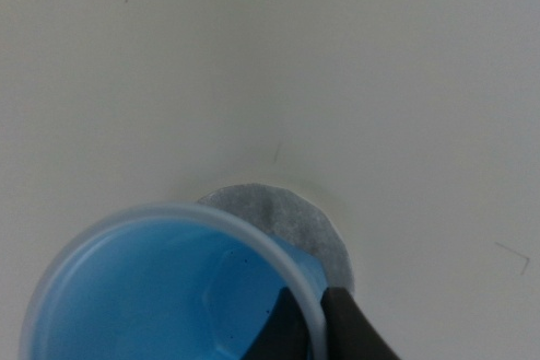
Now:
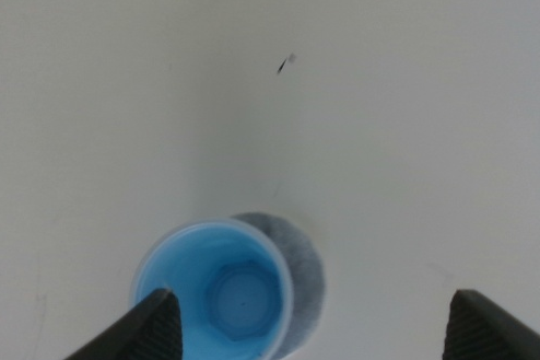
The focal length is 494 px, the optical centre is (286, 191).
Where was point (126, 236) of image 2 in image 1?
[83, 226]
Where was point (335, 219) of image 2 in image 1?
[359, 187]
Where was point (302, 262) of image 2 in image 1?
[317, 249]
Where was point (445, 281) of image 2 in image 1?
[520, 267]
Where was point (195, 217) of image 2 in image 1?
[170, 195]
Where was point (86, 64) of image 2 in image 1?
out of view
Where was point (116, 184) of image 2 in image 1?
[64, 156]
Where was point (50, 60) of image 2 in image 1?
out of view
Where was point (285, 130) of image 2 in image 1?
[283, 67]
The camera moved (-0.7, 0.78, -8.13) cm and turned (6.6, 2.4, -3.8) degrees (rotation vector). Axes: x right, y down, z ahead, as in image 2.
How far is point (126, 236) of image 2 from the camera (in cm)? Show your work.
Match in image 1: (83, 226)
Lens distortion: small
Without the rotation = (83, 226) rotated by (-6.6, -2.4, 3.8) degrees = (52, 270)
Disparity in x = 52 - 126 = -74 px
Pixels from centre = 52 - 286 = -234 px
Depth = (focal length * move right - pixels from centre * move ahead) / disparity = (494 * (-0.7) - (-234) * (-8.13)) / (-74) = (-345.8 - 1902.42) / (-74) = -2248.22 / (-74) = 30.4 cm
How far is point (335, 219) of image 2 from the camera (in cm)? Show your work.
Match in image 1: (359, 187)
Lens distortion: small
Without the rotation = (359, 187) rotated by (-6.6, -2.4, 3.8) degrees = (337, 248)
Disparity in y = 248 - 219 = 29 px
Pixels from centre = 248 - 191 = 57 px
Depth = (focal length * move down - pixels from centre * move ahead) / disparity = (494 * 0.78 - 57 * (-8.13)) / 29 = (385.32 - (-463.41)) / 29 = 848.73 / 29 = 29.3 cm
